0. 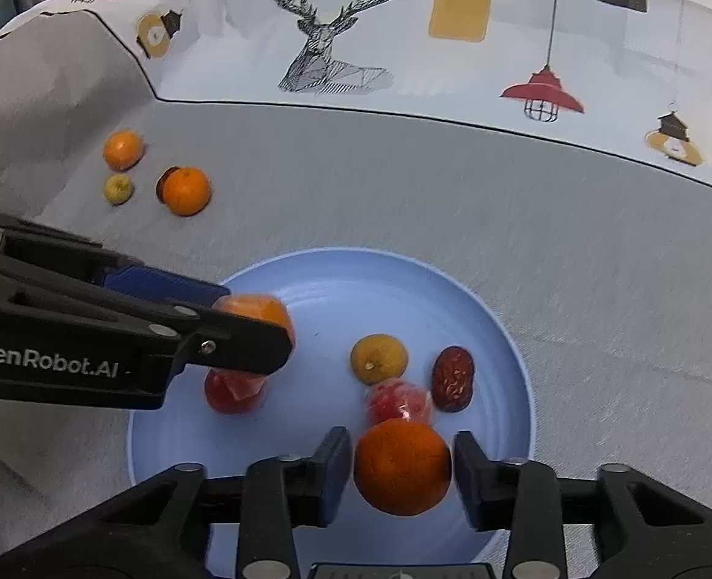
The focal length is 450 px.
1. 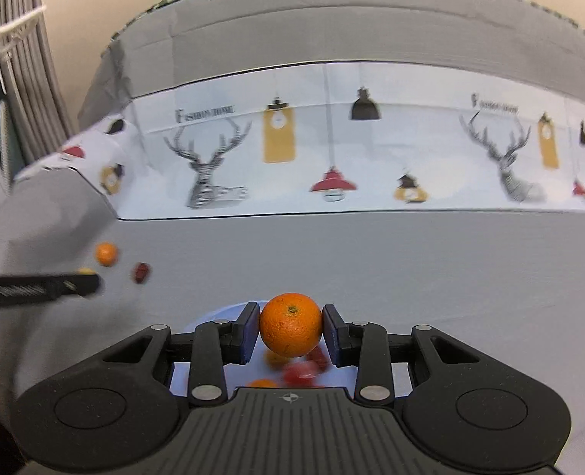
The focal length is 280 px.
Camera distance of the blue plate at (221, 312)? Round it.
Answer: approximately 30 centimetres
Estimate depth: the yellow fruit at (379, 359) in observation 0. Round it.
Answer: approximately 22 centimetres
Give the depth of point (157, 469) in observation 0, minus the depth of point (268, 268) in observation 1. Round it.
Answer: -18 centimetres
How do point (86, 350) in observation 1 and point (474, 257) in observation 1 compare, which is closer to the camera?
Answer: point (86, 350) in observation 1
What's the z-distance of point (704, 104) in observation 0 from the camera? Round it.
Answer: approximately 34 centimetres
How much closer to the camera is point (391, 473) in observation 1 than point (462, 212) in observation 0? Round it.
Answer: 28 centimetres
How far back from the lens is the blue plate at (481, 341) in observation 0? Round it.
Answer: approximately 23 centimetres
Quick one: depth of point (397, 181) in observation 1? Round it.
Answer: approximately 49 centimetres
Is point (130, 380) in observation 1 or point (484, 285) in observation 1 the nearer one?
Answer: point (130, 380) in observation 1
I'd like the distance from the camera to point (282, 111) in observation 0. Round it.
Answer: approximately 43 centimetres
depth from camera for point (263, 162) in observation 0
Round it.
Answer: approximately 38 centimetres
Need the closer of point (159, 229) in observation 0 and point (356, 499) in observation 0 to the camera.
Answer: point (356, 499) in observation 0
